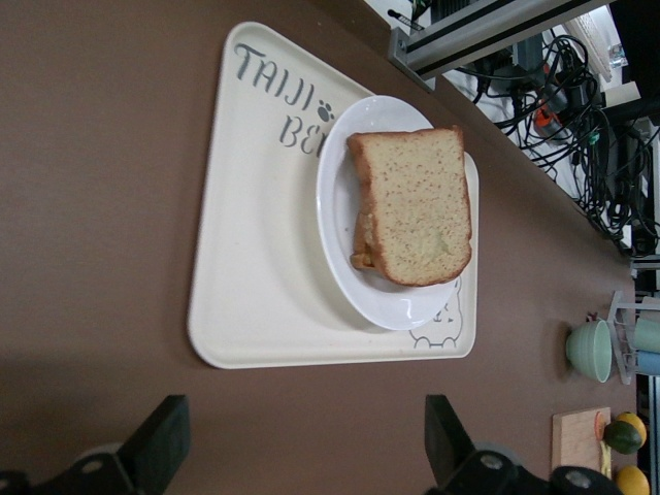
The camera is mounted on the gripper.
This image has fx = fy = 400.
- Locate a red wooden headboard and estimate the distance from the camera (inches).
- The camera can't see the red wooden headboard from here.
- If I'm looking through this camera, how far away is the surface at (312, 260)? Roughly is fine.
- Maybe 14 inches.
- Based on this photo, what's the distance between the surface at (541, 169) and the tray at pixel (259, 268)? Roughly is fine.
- Looks like 26 inches.
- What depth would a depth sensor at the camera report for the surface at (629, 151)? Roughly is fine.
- Approximately 42 inches.
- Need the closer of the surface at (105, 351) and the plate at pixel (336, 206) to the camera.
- The surface at (105, 351), it seems.
